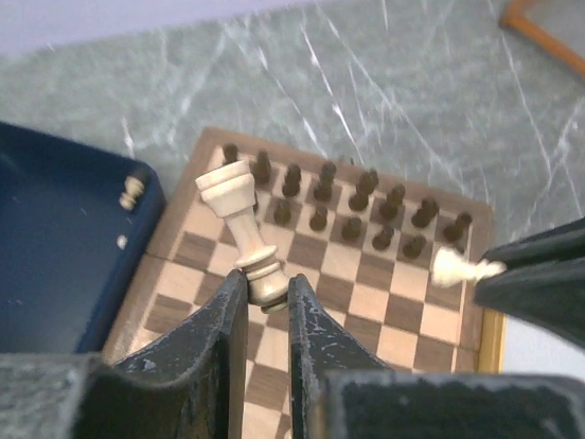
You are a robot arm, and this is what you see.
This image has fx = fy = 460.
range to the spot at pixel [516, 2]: 55.7 centimeters
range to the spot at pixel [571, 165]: 49.6 centimeters
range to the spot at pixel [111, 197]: 43.0 centimeters
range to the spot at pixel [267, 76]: 51.3 centimeters
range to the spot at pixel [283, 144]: 44.3 centimeters
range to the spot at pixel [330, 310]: 37.7 centimeters
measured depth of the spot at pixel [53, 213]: 41.9 centimeters
